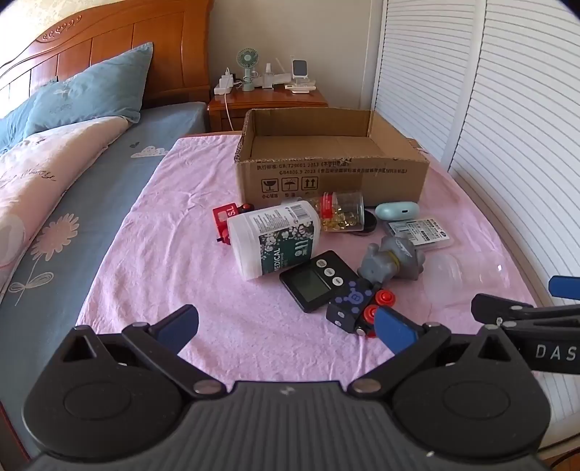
how far away is the spot at (149, 308) from the camera in this shot
~24.1 centimetres
Work out how far the spot at (269, 132) is from the camera's viewpoint.
~50.0 centimetres
Which one's nearer, the pink cloth at (152, 232) or the black timer at (314, 281)?
the black timer
What's the distance to the open cardboard box at (326, 174) from the camera position?
~31.0 centimetres
